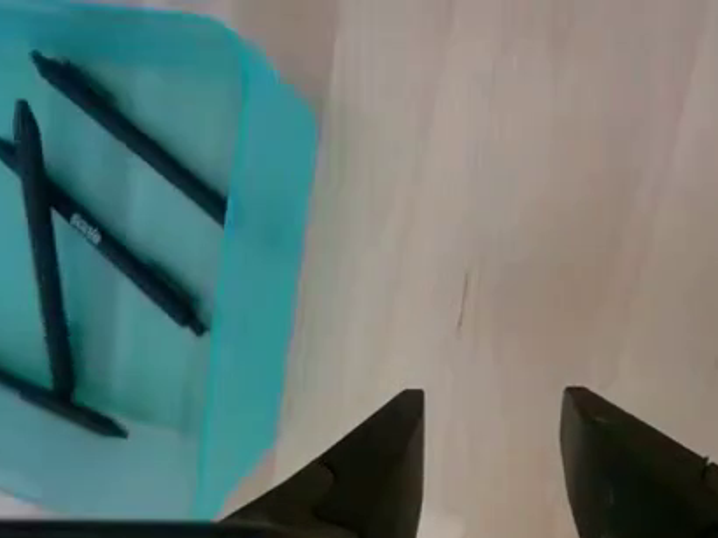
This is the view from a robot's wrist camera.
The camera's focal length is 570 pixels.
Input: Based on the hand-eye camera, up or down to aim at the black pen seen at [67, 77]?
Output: up
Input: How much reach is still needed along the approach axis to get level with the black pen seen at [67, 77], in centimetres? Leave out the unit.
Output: 18.0
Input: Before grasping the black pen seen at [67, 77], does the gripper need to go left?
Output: yes
